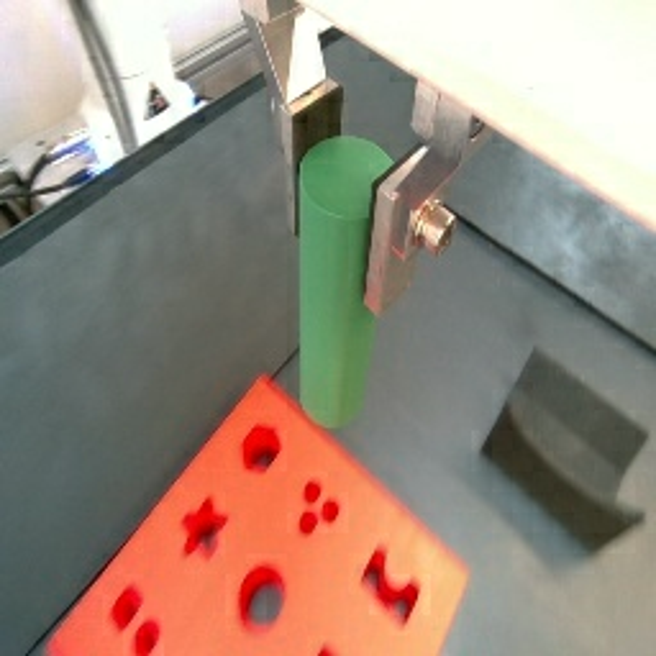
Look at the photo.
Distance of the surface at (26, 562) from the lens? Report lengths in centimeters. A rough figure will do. 33 cm.
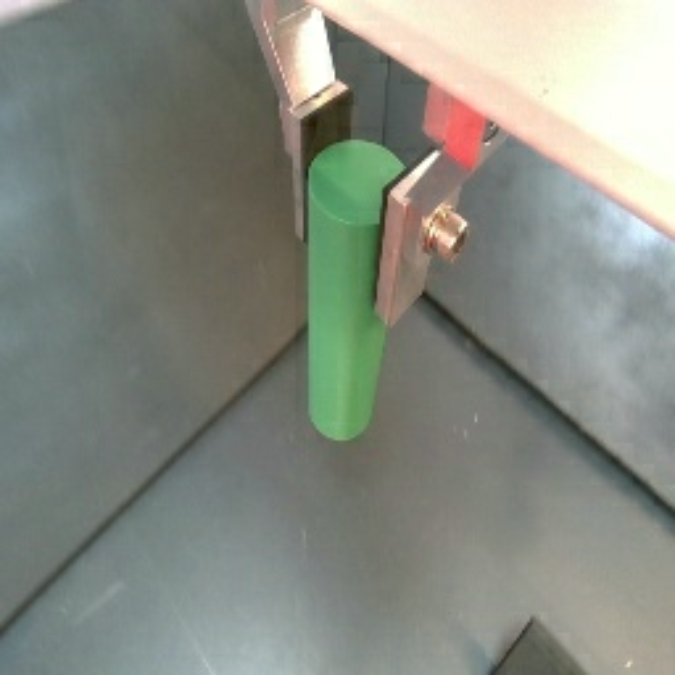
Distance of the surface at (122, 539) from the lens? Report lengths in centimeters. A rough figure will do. 26 cm.
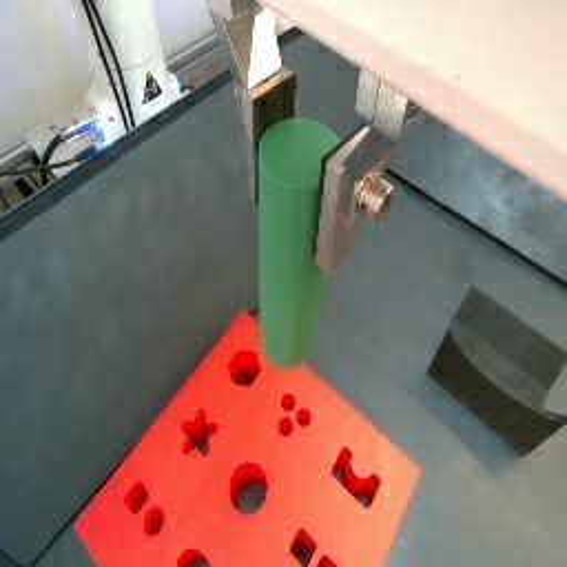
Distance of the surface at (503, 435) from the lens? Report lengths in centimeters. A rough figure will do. 39 cm.
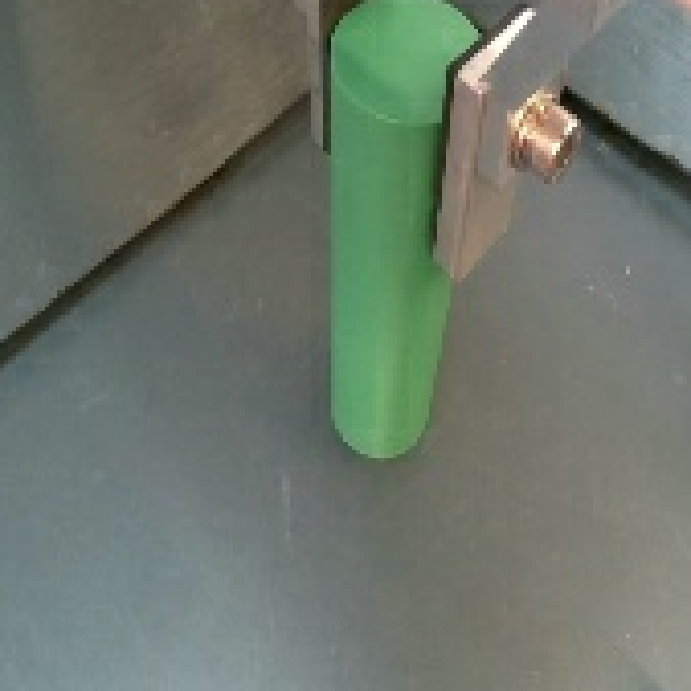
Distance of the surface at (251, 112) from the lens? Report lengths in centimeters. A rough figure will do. 25 cm.
